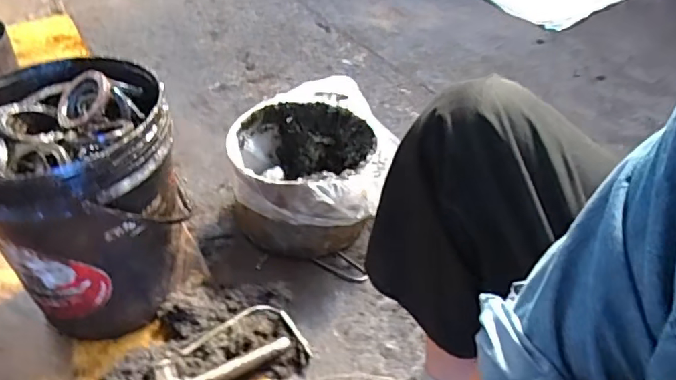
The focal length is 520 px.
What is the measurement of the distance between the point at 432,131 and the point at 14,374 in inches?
29.80

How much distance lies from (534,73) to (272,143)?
97.6cm

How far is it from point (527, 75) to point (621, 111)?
0.985ft

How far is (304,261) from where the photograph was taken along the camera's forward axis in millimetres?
1006

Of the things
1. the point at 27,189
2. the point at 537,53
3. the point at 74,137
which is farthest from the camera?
the point at 537,53

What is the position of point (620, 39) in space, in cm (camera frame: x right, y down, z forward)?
(98.0, -52.9, 186.3)

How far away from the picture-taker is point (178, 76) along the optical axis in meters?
1.534

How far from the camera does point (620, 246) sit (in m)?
0.318

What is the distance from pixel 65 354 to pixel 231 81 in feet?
3.109

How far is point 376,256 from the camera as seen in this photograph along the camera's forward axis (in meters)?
0.674

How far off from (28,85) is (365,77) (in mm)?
1028

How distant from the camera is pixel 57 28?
5.687 ft

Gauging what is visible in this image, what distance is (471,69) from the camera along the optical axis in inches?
64.87

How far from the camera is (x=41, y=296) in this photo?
77.4 cm

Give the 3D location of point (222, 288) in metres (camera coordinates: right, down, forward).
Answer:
(-0.210, 0.177, 0.928)

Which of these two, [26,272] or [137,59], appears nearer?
[26,272]

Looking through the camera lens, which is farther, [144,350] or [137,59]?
[137,59]

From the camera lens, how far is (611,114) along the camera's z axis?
146.3 centimetres

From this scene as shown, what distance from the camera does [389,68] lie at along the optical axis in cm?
166.9

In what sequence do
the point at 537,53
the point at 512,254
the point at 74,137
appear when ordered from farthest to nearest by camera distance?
the point at 537,53 > the point at 74,137 > the point at 512,254

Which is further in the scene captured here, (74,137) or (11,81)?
(11,81)

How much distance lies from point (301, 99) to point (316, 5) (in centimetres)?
110.7

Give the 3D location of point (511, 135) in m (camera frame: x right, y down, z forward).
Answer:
(0.159, -0.050, 0.488)
